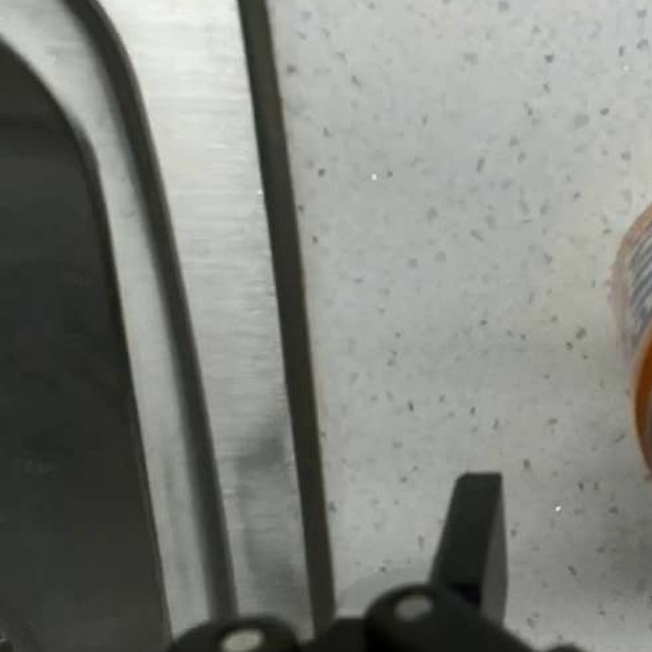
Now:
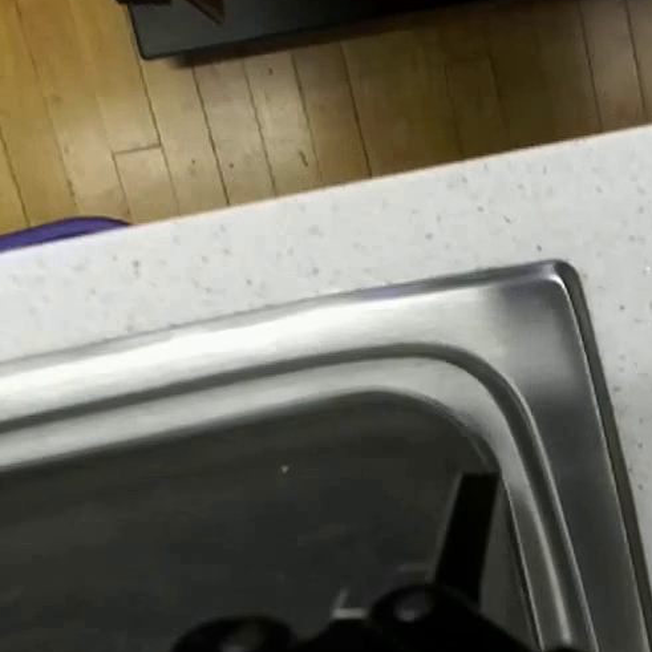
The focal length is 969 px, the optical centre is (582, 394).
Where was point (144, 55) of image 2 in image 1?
out of view
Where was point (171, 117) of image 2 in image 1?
out of view
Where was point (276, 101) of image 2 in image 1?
out of view
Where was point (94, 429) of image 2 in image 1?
out of view
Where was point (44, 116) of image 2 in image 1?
out of view
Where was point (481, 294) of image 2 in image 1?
out of view
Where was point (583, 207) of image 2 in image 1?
out of view
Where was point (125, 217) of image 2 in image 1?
out of view
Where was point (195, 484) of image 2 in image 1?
out of view
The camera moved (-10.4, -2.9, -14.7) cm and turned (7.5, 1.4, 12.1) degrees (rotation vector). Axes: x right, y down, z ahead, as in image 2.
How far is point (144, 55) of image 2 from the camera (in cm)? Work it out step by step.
Same point in image 1: out of view, so can't triangulate
Depth: about 110.2 cm
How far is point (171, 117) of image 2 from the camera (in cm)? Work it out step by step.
Same point in image 1: out of view, so can't triangulate
Depth: about 116.7 cm
